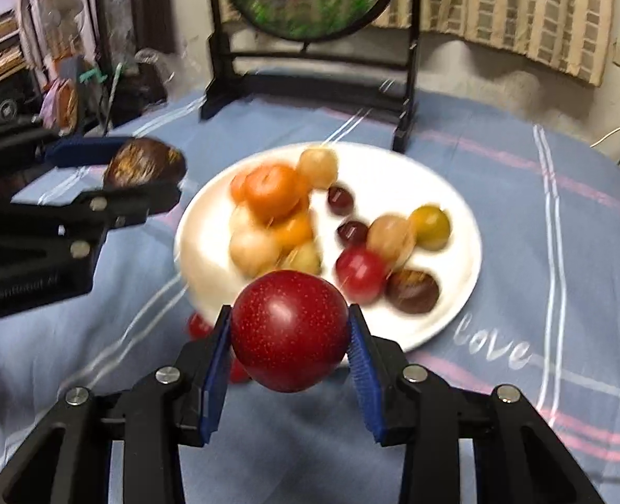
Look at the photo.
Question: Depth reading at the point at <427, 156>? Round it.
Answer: around 39 centimetres

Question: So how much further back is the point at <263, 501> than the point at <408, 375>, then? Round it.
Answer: around 7 centimetres

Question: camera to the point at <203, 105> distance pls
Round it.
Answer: around 49 centimetres

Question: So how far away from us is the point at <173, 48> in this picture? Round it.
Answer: around 131 centimetres

